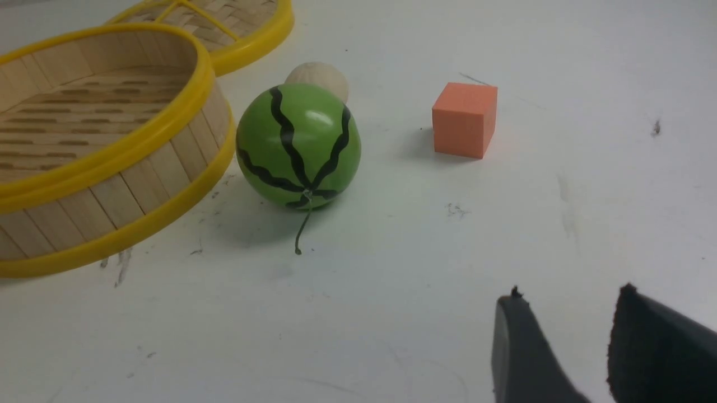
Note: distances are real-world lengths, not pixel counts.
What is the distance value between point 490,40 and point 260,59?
8.37 inches

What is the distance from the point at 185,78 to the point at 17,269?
0.626 feet

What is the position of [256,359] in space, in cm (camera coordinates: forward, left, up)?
(25.1, 5.6, -7.3)

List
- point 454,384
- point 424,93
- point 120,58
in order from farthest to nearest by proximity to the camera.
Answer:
point 120,58 > point 424,93 > point 454,384

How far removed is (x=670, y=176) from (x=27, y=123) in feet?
1.51

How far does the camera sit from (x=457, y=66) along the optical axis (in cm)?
41.3

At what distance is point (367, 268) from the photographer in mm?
279

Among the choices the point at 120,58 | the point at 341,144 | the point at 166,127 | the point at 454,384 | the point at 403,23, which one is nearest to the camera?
the point at 454,384

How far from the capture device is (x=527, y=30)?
0.43 m

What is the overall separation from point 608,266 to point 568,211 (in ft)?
0.14

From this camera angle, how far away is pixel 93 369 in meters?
0.26

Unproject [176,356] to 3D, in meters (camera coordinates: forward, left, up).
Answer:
(0.261, 0.098, -0.075)

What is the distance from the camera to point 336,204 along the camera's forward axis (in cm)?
32.2

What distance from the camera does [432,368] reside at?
9.07 inches

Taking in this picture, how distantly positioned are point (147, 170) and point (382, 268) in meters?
0.16

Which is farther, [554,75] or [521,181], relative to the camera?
[554,75]

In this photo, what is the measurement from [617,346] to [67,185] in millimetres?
288

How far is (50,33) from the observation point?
662 mm

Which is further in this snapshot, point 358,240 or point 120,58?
point 120,58

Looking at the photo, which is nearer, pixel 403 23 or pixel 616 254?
pixel 616 254

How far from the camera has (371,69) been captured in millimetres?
436

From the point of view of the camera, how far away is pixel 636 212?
0.27 meters

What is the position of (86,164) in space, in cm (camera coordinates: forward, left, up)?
(28.8, 16.0, 2.6)
